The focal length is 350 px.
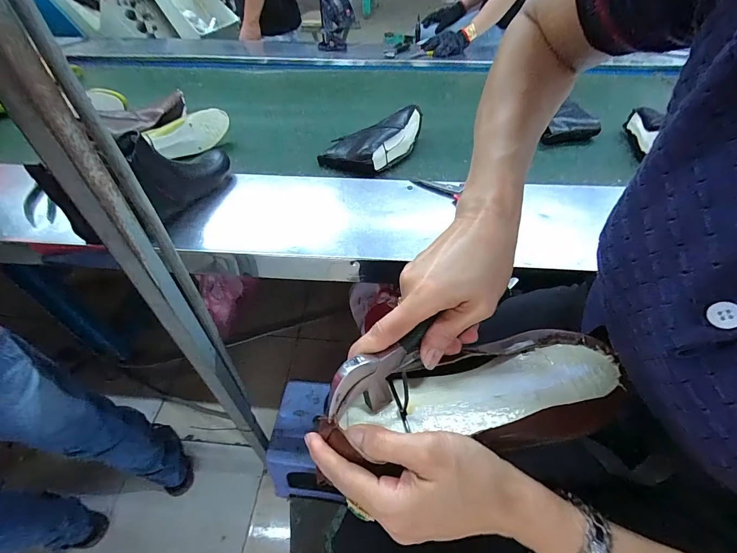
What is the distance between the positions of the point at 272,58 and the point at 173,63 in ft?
1.224

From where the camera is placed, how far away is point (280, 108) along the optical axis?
101.9cm

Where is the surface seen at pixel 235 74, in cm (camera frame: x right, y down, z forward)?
(-46.7, -71.1, 122.0)

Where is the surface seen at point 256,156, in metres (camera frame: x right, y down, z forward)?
(-0.278, -0.297, 0.860)

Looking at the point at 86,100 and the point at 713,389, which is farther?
the point at 86,100

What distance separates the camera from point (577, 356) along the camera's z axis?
302 millimetres

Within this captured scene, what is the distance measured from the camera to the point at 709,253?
16.3 centimetres

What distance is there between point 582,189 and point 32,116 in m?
0.793

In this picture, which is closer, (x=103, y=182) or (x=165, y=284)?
(x=103, y=182)

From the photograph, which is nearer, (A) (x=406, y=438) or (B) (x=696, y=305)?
(B) (x=696, y=305)

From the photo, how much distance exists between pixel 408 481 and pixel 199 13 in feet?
6.979

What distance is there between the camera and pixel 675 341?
17.7cm

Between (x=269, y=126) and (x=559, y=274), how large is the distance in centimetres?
81.6

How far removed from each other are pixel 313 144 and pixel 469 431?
804 mm

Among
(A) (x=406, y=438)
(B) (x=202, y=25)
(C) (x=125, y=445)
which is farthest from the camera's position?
(B) (x=202, y=25)

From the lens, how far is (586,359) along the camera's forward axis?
30.0 cm

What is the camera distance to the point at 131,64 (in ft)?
4.083

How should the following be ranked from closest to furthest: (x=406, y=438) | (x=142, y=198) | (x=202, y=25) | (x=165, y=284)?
(x=406, y=438) < (x=142, y=198) < (x=165, y=284) < (x=202, y=25)

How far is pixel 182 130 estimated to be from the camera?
31.57 inches

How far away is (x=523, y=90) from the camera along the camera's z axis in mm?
274

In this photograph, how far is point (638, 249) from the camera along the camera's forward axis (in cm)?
19.7

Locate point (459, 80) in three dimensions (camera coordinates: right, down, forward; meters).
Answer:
(0.305, -0.656, 1.163)

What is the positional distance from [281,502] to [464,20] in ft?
6.135
